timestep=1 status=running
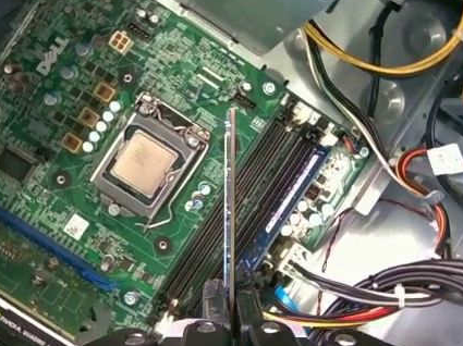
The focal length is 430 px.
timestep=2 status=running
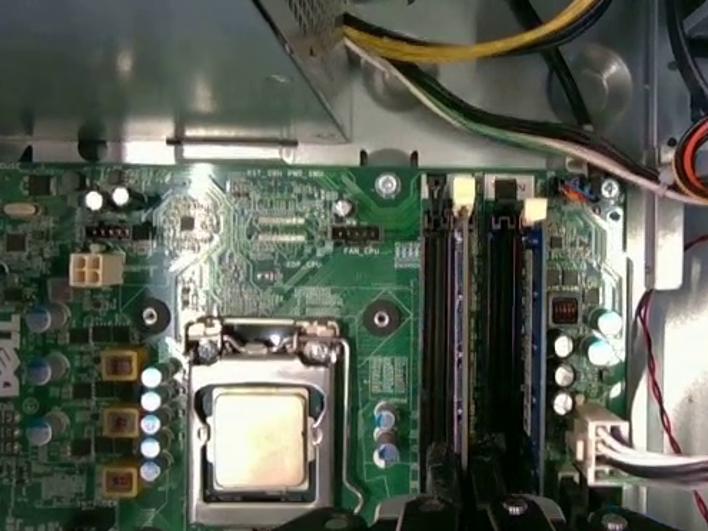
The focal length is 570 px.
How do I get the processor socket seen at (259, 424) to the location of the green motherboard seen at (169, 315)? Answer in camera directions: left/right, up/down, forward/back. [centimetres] Left 3.1 cm / up 3.4 cm / forward 0.5 cm.
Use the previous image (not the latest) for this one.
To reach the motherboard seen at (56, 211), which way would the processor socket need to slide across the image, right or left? Left.
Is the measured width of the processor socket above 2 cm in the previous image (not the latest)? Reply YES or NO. YES.
